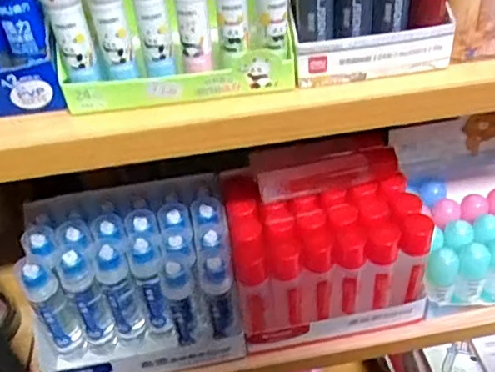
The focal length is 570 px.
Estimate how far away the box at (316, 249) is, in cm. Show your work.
Opposite edges: (232, 265), (434, 227)
Real size ≈ 19.1 cm
Apparent size = sqrt((434 - 232)^2 + (265 - 227)^2) = 206 px
Distance from the camera = focal length * real size / apparent size = 570 * 19.1 / 206 = 52.8 cm
